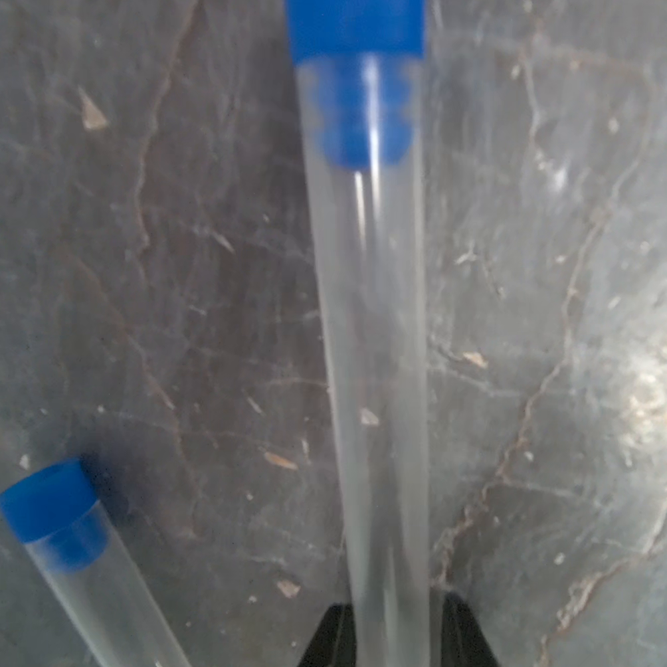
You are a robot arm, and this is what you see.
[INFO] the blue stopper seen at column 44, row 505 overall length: 22 millimetres.
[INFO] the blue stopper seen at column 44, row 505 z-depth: 94 millimetres.
